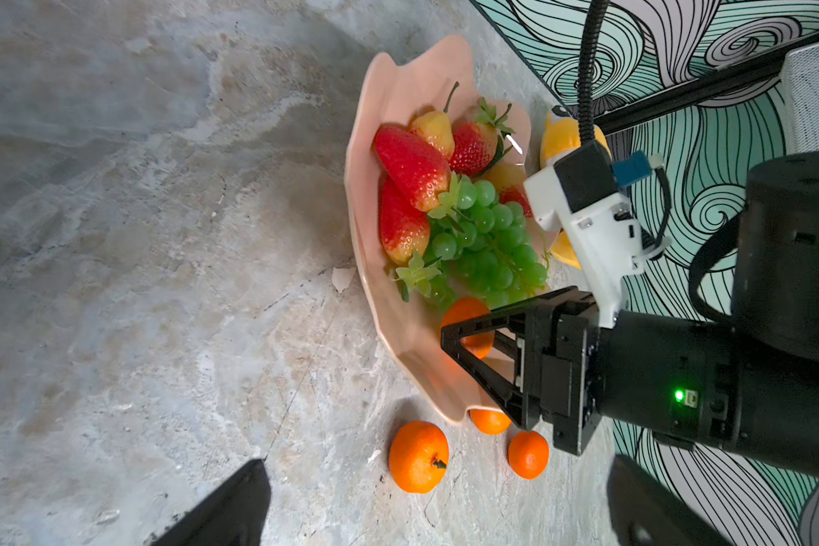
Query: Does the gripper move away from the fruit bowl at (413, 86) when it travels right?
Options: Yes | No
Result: Yes
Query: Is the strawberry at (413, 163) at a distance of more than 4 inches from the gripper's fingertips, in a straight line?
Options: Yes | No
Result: Yes
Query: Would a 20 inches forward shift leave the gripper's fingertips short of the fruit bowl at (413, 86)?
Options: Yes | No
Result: No
